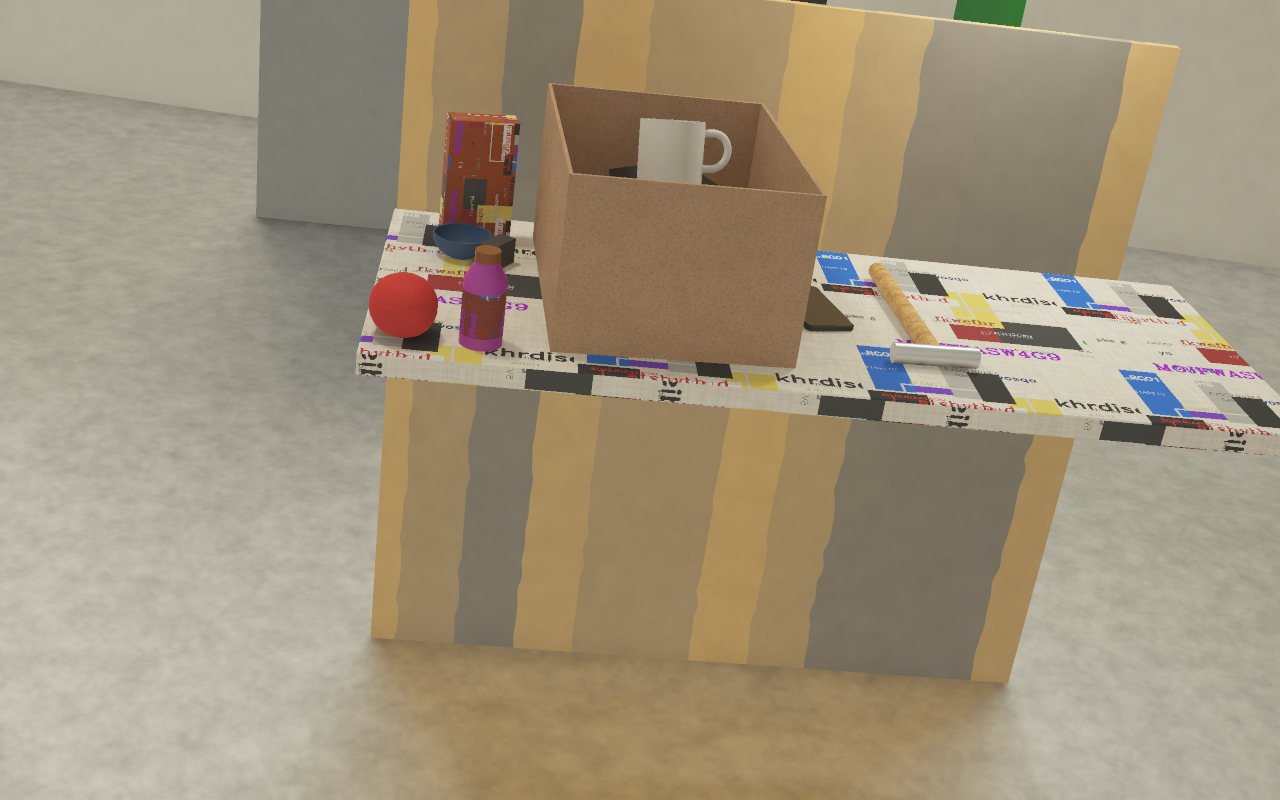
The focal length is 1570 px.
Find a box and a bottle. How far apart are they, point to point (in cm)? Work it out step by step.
Box: at (479, 170), depth ~ 210.9 cm
Bottle: at (483, 301), depth ~ 180.7 cm
Difference across the image ~ 19.8 cm
Depth difference = 210.9 - 180.7 = 30.2 cm
Distance = sqrt(difference across the image**2 + depth difference**2) = sqrt(19.8**2 + 30.2**2) = 36.1 cm
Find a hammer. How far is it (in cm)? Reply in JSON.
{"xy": [918, 331], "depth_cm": 200.7}
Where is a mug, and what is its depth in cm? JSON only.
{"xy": [676, 150], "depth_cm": 198.6}
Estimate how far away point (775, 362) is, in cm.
189.9
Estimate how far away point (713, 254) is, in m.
1.828
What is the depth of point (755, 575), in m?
2.812
